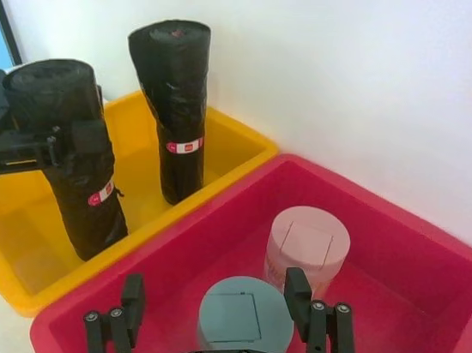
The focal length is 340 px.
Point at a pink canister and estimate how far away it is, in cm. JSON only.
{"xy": [307, 244], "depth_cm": 20.9}
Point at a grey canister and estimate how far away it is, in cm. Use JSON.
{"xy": [239, 313], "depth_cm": 17.5}
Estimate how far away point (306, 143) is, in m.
0.291
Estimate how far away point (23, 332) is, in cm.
25.1
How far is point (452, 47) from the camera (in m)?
0.188
